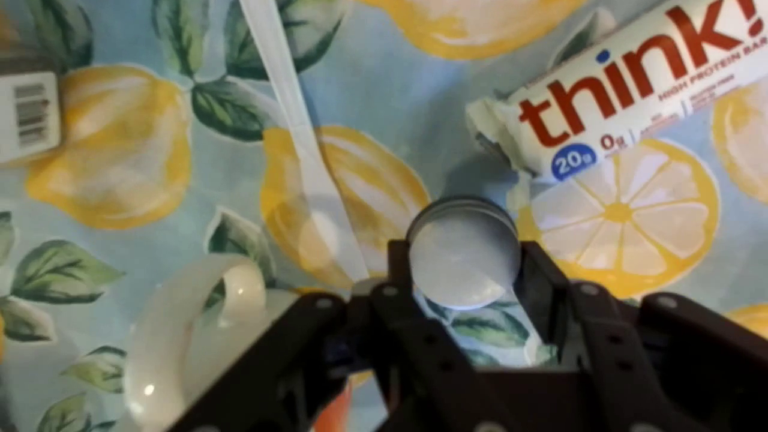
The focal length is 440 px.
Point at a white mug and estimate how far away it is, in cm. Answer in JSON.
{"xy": [162, 360], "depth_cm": 12.5}
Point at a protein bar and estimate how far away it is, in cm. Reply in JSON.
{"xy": [636, 90], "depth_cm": 14.1}
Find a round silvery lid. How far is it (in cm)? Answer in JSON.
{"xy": [465, 258], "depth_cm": 16.4}
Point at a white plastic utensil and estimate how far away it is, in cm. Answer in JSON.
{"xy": [306, 144], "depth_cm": 17.9}
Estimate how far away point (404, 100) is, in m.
0.169
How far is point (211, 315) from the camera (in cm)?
19.5
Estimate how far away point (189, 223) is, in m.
0.198
